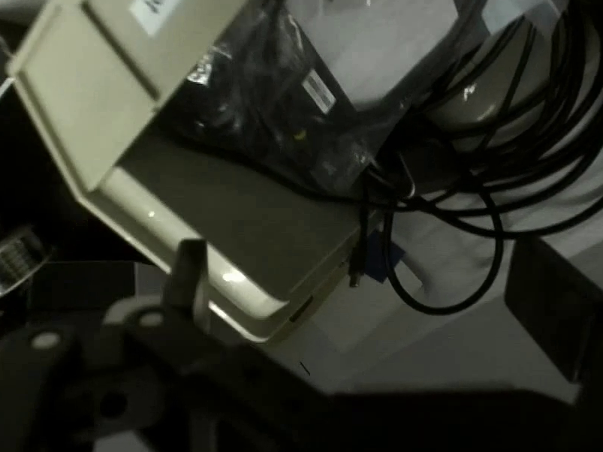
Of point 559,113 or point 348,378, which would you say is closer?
point 559,113

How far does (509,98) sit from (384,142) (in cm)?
9.6

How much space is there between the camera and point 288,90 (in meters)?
0.268

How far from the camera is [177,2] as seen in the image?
0.177 metres

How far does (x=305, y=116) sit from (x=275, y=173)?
3.4cm

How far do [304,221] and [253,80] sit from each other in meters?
0.074

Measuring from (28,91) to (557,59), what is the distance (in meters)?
0.301

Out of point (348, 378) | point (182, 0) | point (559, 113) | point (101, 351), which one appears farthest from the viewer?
point (348, 378)

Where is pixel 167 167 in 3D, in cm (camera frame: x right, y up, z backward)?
(-5.5, 2.4, -22.2)

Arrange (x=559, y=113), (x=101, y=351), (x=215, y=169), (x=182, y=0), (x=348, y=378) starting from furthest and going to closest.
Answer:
(x=348, y=378) → (x=559, y=113) → (x=215, y=169) → (x=182, y=0) → (x=101, y=351)

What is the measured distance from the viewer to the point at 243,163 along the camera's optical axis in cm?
26.3

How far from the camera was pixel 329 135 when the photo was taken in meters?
0.296

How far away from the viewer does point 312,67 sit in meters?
0.273

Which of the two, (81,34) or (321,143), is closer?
(81,34)

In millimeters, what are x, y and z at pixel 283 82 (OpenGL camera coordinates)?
(-9, 69, -264)

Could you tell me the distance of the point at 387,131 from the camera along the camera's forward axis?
0.324 metres

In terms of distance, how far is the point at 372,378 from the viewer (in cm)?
52.2

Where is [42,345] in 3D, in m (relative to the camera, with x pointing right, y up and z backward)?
(-0.045, -0.021, -0.094)

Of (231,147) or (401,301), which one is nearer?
(231,147)

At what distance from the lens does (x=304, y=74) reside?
27.1 cm

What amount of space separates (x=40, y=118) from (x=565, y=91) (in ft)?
0.996

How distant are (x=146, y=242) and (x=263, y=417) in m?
0.146

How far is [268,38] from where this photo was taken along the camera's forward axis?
0.248m
